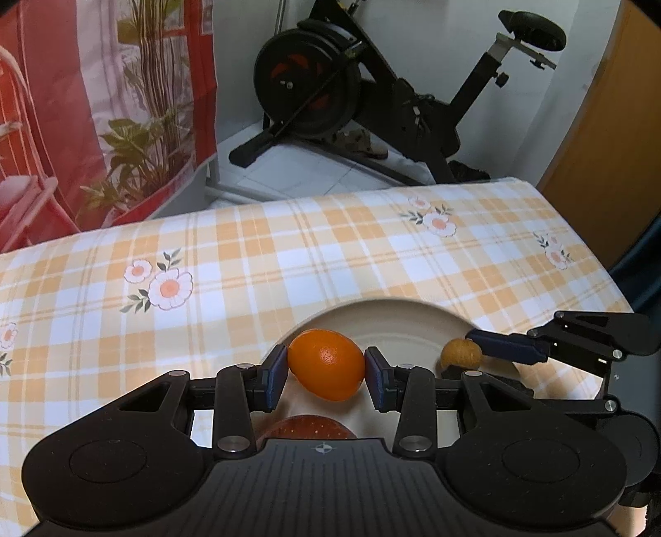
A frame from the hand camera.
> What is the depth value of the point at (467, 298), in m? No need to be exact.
0.26 m
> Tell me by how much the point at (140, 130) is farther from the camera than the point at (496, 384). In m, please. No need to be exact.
0.43 m
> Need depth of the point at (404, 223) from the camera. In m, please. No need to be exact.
0.31 m
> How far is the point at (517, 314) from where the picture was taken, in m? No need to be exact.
0.25 m
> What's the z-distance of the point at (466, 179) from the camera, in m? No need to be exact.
1.16 m
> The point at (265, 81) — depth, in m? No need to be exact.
1.06 m
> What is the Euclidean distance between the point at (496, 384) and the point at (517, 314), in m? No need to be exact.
0.21 m
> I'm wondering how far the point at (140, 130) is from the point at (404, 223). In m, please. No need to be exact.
0.58 m
